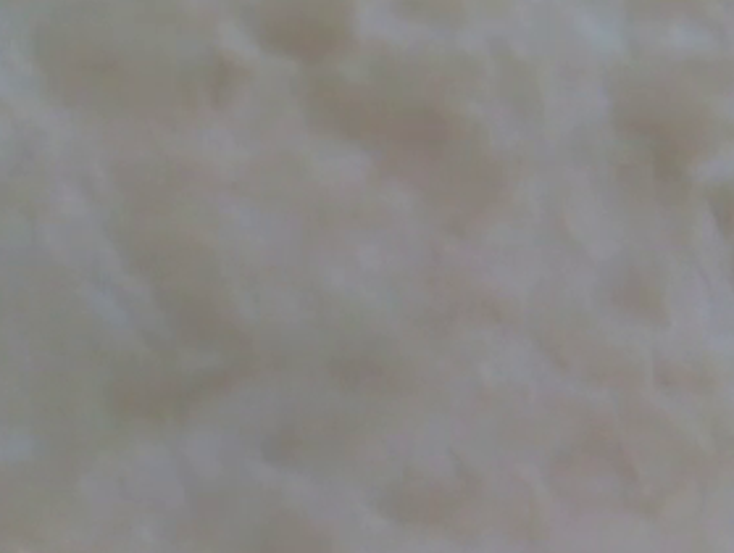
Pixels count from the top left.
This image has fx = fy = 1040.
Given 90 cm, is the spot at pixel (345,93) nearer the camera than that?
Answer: yes
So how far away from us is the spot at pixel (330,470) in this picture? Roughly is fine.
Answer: 30 cm
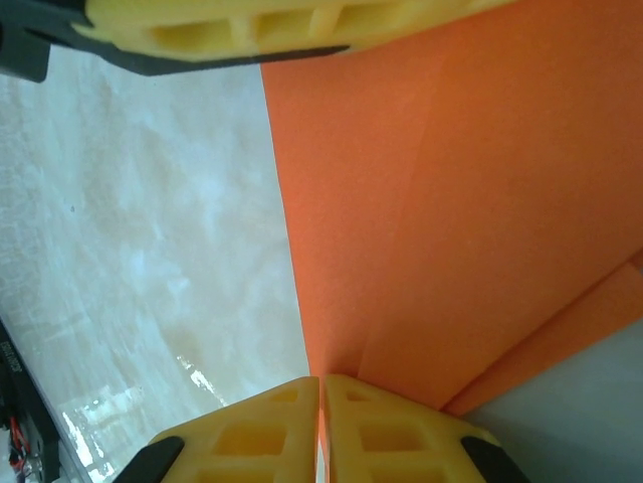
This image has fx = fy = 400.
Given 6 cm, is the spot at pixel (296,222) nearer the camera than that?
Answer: no
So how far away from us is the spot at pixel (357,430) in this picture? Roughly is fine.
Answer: 7 cm
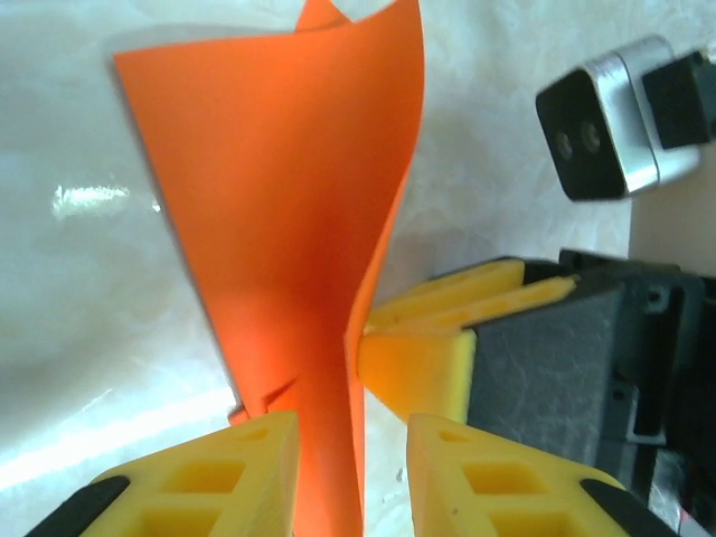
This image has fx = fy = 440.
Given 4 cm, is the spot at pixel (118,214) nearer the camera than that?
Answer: no
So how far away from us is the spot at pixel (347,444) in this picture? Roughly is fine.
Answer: 15 cm
